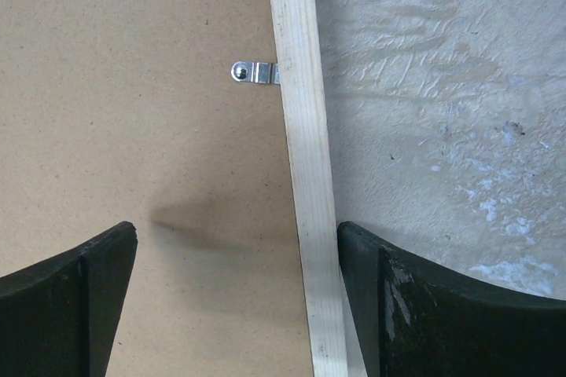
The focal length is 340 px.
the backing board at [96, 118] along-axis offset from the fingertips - 5 centimeters
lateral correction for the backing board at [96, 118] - Left
